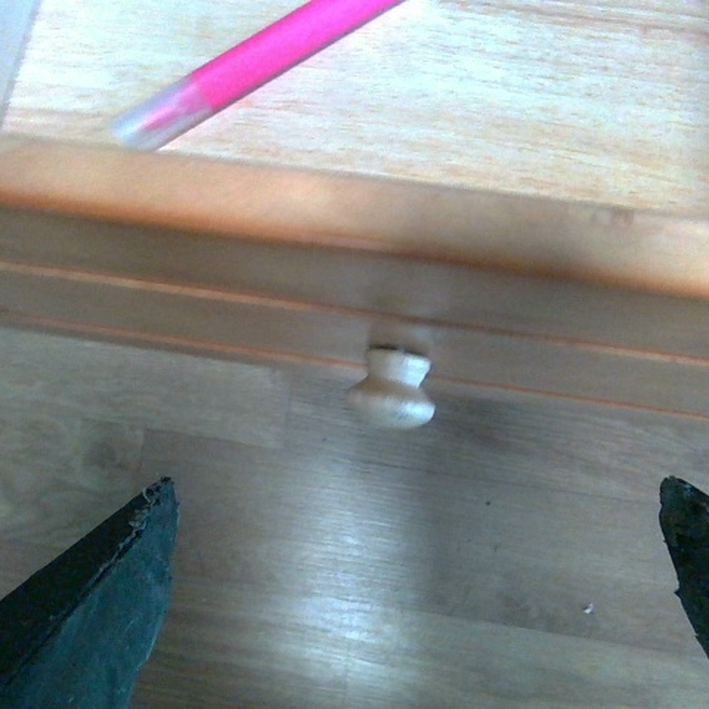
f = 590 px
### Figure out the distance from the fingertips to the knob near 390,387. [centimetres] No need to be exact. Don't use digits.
Six centimetres

